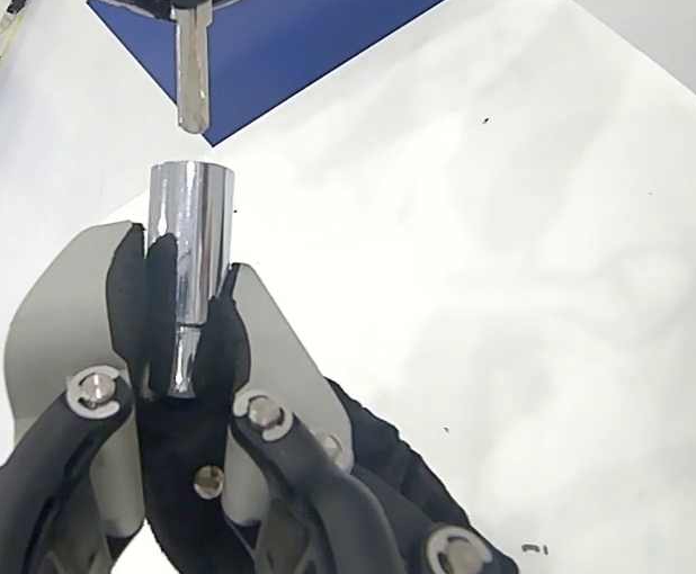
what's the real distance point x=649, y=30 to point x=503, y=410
approx. 1.249 m
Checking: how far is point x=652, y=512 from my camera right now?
approx. 0.303 m
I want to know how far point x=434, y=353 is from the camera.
approx. 0.397 m
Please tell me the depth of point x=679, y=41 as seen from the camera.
approx. 1.254 m
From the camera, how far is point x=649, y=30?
approx. 1.304 m
